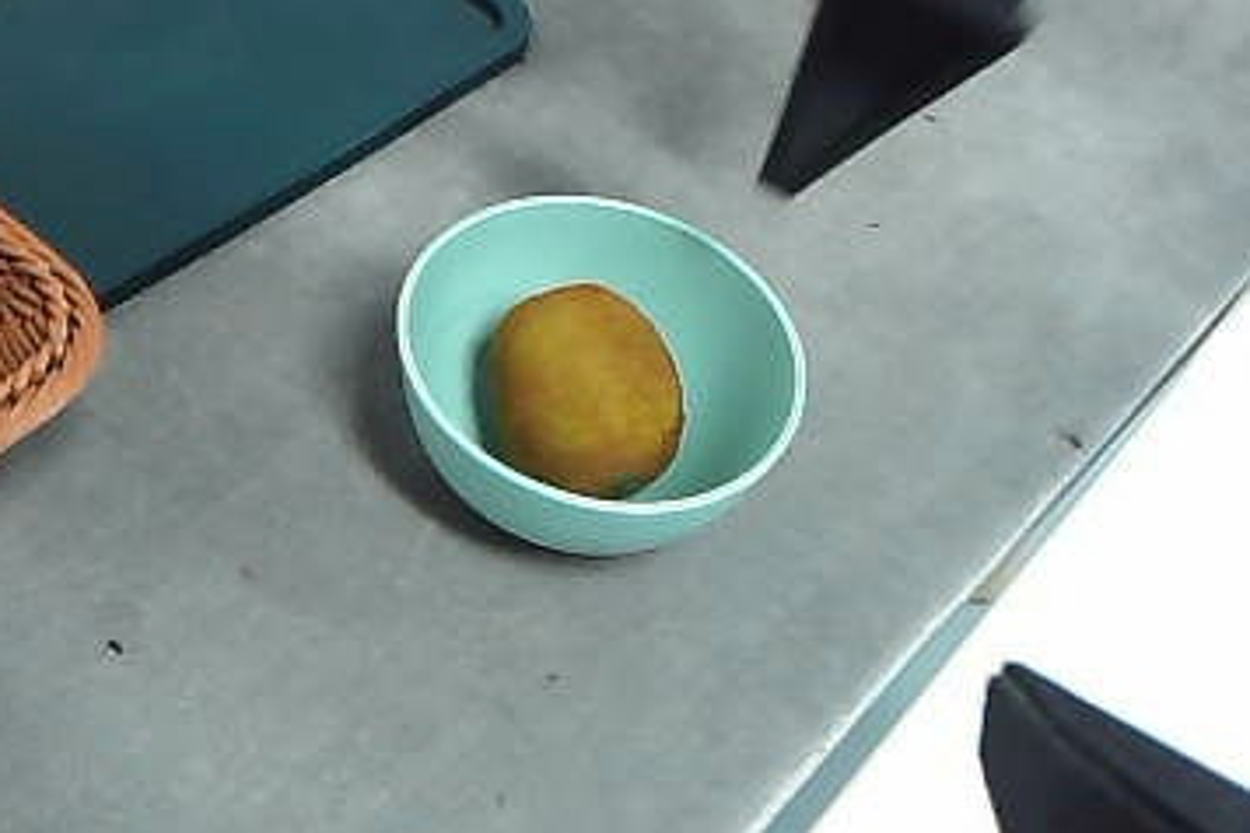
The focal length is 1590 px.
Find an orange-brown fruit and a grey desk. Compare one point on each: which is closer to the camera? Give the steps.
Orange-brown fruit: pixel (586, 386), depth: about 46.6 cm
Grey desk: pixel (309, 820), depth: about 41.1 cm
Depths: 41.1 < 46.6
Closer to the camera: grey desk
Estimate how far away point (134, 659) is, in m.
0.44
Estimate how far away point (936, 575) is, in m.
0.49
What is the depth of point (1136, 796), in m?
0.10
